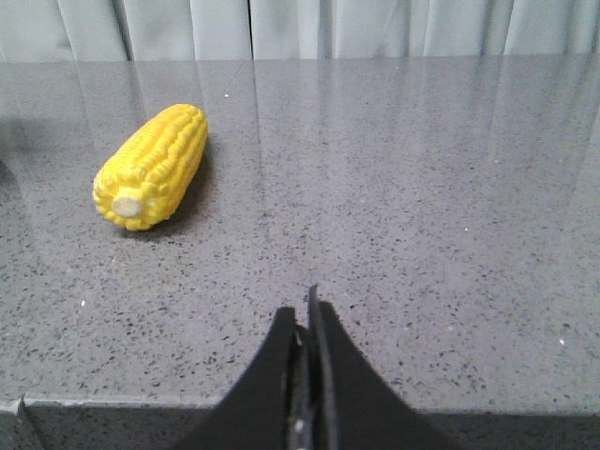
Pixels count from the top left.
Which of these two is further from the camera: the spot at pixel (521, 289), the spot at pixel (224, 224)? The spot at pixel (224, 224) is further away.
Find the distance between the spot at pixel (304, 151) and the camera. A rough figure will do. 403 millimetres, roughly.
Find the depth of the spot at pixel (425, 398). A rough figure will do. About 184 millimetres.
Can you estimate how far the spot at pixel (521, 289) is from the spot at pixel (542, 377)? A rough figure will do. Approximately 57 millimetres.
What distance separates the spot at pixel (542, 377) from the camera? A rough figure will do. I'd estimate 192 millimetres.
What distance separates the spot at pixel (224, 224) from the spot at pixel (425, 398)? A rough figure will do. Approximately 166 millimetres.
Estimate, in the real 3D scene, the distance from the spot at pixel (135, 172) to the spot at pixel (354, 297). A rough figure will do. roughly 142 millimetres
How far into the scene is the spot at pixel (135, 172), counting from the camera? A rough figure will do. 266 millimetres or so.
